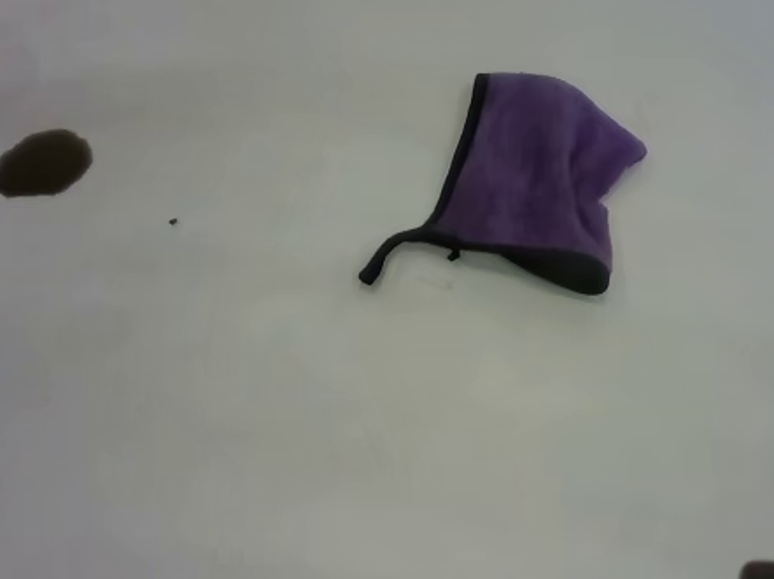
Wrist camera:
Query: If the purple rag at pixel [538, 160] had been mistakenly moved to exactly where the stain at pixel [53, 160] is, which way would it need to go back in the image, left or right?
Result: right
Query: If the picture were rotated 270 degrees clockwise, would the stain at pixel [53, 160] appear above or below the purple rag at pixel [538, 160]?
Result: below
